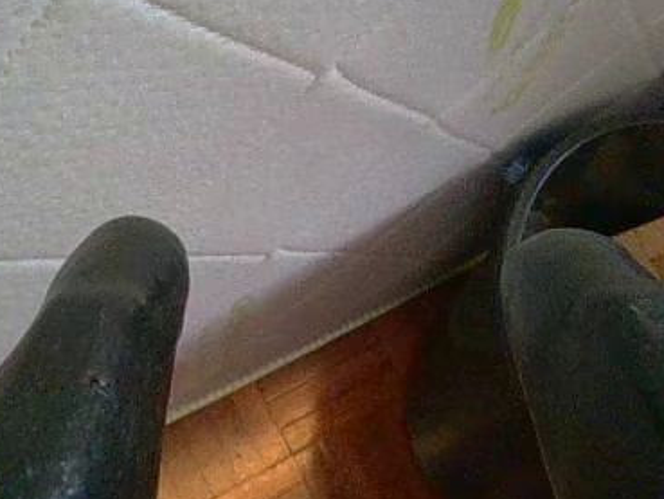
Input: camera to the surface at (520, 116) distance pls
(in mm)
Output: Depth: 391 millimetres.
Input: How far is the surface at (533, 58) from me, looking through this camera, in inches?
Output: Roughly 13.0 inches from the viewpoint.
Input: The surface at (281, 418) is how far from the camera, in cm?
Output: Roughly 62.9 centimetres.
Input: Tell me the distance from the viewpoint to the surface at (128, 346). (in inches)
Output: That's 2.8 inches.
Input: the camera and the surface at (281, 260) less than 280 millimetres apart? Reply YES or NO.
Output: NO.
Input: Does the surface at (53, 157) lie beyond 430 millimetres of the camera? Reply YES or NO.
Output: NO.
